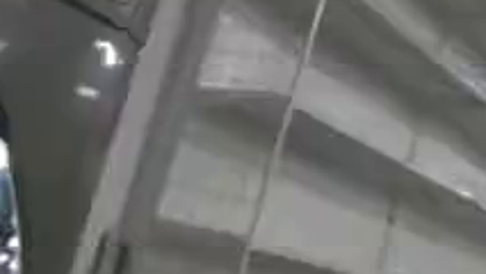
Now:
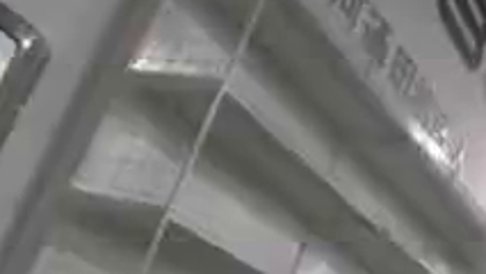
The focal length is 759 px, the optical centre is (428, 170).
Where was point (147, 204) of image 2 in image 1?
[271, 94]
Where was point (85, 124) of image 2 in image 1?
[204, 23]
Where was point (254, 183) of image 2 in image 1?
[366, 71]
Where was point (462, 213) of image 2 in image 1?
out of view
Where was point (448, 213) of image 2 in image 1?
out of view
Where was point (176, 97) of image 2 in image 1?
out of view
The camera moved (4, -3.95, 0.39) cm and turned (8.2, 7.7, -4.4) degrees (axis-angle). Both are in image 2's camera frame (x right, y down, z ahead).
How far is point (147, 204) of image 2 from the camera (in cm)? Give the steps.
In image 1: (271, 94)
Lens distortion: small
Corrected for the turn = (271, 94) rotated by (-8.2, -7.7, 4.4) degrees = (164, 186)
Shift in y = 186 - 204 = -18 px
Pixels from centre = 186 - 170 = 16 px
Depth = (focal length · move down - pixels from centre · move ahead) / shift = (759 · (-3.95) - 16 · 0.39) / (-18) = (-2998.05 - 6.24) / (-18) = -3004.29 / (-18) = 166.9 cm
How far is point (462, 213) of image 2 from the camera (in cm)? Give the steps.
In image 1: out of view, so can't triangulate
Depth ≈ 338.9 cm
